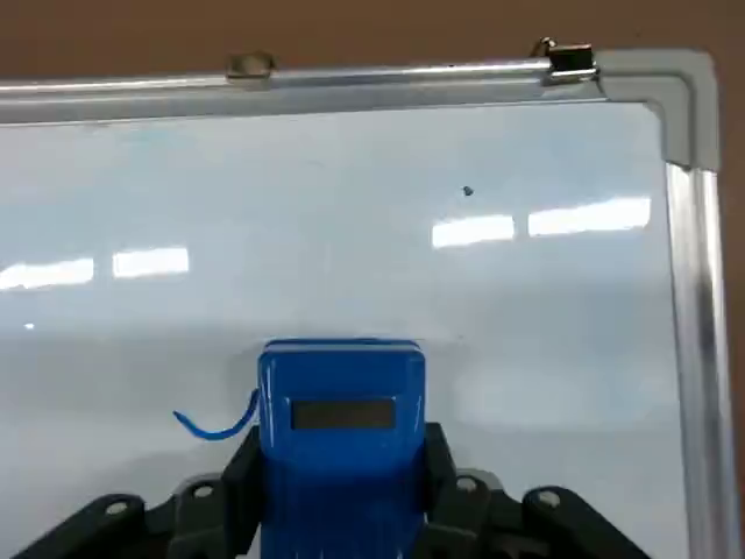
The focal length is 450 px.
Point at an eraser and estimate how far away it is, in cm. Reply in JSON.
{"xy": [340, 402], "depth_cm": 12.5}
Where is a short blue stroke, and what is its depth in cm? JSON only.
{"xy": [213, 437], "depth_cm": 16.6}
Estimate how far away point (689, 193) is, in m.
0.169
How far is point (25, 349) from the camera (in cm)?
16.7
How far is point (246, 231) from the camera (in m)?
0.168
